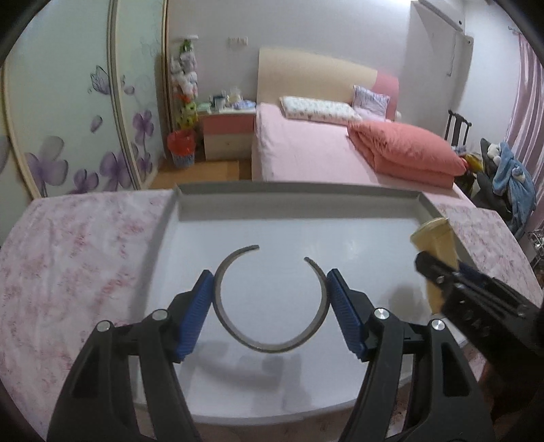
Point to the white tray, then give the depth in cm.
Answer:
[190,238], 19.5 cm

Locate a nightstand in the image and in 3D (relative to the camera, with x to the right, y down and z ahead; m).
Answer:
(228, 134), at (-0.362, -0.730, 1.625)

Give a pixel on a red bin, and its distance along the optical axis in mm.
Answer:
(182, 146), 1548 mm

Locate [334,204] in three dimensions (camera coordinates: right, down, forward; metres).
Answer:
(0.073, -0.020, 0.235)

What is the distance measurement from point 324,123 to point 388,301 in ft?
5.19

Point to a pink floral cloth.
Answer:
[75, 258]

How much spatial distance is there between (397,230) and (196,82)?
6.276 feet

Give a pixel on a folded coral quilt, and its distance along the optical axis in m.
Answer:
[404,150], 0.856 m

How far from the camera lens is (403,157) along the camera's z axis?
867 millimetres

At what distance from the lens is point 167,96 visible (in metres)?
1.52

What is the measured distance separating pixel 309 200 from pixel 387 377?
7.98 inches

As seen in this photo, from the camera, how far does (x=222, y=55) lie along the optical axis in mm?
1399

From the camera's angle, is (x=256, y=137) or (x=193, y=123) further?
(x=193, y=123)

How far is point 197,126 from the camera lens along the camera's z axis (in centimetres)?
165.0

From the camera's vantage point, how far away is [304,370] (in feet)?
0.38

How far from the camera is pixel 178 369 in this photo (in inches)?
4.22

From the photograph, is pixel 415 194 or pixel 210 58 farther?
pixel 210 58

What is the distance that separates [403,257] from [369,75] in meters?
2.14

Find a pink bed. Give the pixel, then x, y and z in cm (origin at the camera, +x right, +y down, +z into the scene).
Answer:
[305, 150], at (18.5, -38.6, 107.1)

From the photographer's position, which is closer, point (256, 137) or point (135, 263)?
point (135, 263)

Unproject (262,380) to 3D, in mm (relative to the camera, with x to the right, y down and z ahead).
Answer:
(-6, 105, 110)

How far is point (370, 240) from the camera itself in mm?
211

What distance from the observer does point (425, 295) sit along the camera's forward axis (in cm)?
15.9
